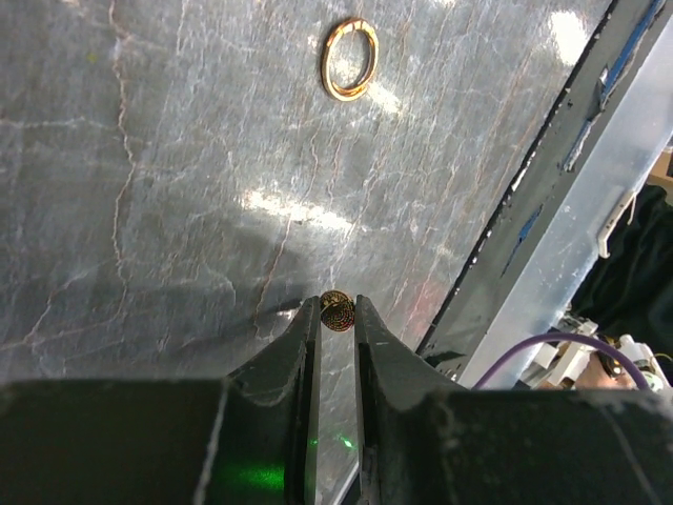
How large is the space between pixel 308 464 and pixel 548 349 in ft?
2.757

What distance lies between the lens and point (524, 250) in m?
0.328

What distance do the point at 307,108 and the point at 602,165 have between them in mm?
383

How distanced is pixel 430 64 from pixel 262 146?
0.071m

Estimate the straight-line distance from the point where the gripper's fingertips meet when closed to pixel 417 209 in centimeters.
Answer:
6.1

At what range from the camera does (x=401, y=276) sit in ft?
0.656

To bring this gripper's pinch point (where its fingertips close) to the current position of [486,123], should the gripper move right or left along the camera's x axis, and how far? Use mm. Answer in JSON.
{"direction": "right", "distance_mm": 68}

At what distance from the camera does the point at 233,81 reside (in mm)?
92

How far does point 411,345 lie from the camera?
0.847 ft

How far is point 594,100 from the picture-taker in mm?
281

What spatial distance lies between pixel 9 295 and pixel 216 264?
4.6 cm

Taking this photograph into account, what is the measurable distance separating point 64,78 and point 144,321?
59mm

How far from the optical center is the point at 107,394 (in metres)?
0.034

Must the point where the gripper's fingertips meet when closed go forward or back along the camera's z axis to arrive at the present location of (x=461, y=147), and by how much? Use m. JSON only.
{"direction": "forward", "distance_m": 0.033}

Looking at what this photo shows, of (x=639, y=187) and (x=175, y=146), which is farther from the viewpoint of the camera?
(x=639, y=187)

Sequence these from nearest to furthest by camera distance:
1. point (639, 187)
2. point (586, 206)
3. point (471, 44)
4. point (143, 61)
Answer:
1. point (143, 61)
2. point (471, 44)
3. point (586, 206)
4. point (639, 187)

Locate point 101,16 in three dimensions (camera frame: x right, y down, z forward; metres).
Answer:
(-0.041, -0.040, 0.069)

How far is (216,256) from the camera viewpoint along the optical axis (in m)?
0.112

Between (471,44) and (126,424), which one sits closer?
(126,424)

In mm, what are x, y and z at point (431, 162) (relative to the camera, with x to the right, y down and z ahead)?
(37, -38, 170)

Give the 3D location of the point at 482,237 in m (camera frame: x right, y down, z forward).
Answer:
(0.088, -0.011, 0.260)

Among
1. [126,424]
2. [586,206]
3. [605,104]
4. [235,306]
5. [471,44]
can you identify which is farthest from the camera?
[586,206]

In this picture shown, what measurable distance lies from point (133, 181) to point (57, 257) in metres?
0.021

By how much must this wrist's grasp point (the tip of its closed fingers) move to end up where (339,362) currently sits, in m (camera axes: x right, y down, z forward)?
(0.000, 0.033, 0.047)

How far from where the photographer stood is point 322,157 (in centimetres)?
12.4

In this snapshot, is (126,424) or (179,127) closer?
(126,424)

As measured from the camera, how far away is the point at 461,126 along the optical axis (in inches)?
6.84
